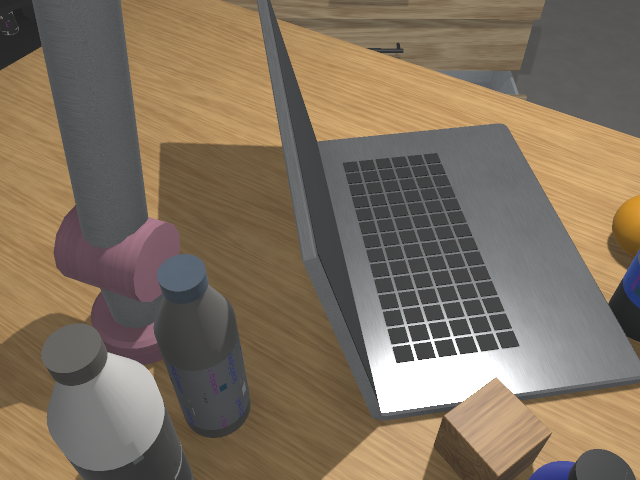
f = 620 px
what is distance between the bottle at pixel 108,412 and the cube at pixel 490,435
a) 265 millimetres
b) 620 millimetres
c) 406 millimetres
a)
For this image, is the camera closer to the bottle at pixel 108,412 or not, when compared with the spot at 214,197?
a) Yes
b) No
a)
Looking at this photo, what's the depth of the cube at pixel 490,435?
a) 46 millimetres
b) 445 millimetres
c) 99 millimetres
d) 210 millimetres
b)
